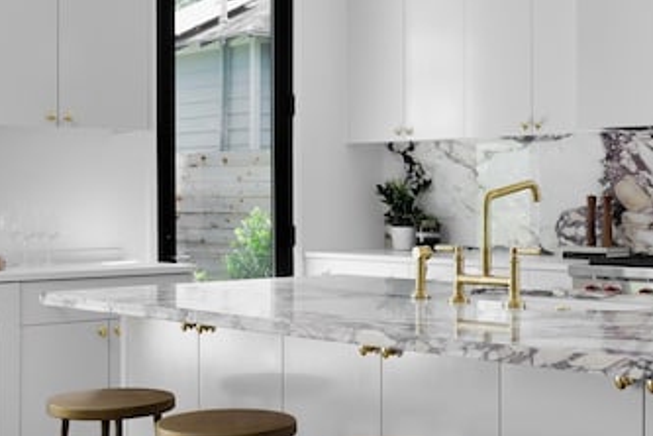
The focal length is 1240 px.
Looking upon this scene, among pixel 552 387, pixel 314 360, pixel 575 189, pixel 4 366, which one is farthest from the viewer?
pixel 575 189

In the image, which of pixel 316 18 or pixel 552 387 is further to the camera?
pixel 316 18

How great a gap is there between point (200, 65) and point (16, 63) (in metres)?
1.16

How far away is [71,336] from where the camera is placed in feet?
16.6

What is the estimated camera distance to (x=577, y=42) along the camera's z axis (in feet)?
17.5

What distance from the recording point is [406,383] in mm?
3066

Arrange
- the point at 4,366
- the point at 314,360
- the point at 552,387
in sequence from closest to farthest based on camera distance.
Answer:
1. the point at 552,387
2. the point at 314,360
3. the point at 4,366

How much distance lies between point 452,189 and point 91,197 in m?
1.91

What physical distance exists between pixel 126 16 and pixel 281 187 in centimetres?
132

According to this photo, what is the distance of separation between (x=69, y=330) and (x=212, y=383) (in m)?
1.55

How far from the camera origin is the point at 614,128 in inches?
207

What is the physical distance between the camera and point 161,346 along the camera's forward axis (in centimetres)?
383

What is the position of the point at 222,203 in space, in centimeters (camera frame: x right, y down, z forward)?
(-51, -7, 613)

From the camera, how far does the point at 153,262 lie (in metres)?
5.80

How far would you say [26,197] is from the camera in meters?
5.50

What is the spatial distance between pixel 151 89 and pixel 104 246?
0.76 metres

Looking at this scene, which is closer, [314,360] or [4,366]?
[314,360]

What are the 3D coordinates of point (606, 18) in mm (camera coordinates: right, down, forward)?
(1201, -854, 5221)

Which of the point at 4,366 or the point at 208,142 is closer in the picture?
the point at 4,366

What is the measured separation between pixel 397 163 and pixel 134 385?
124 inches

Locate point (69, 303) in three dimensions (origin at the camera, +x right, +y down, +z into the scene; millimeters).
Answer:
(-721, 240, 3551)

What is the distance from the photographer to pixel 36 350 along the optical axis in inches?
195

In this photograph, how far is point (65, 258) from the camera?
5.61 metres
